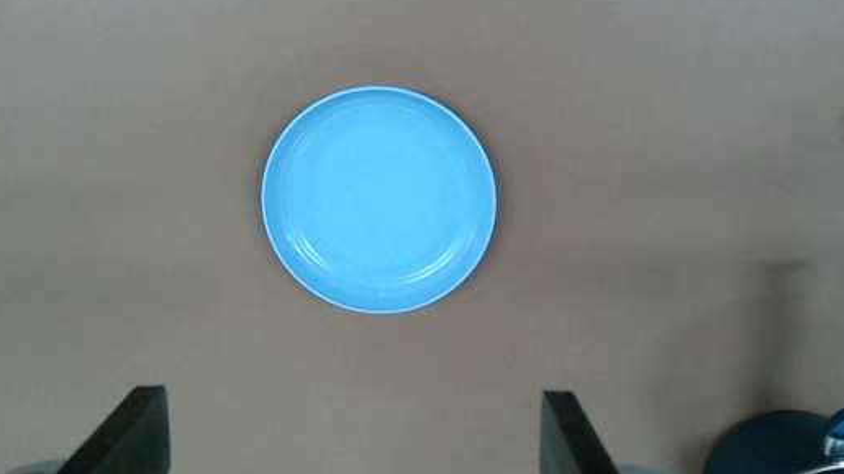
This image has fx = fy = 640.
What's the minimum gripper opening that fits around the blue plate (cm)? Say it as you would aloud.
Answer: twenty centimetres
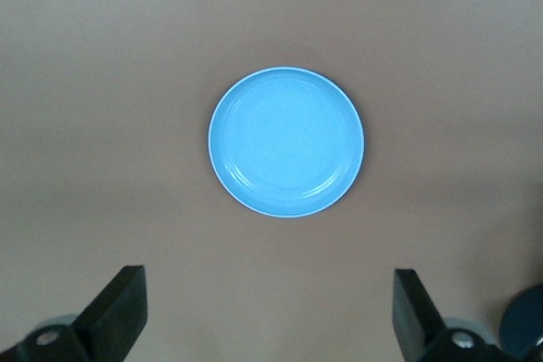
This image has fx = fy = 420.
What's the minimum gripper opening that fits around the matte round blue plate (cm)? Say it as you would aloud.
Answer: twenty centimetres
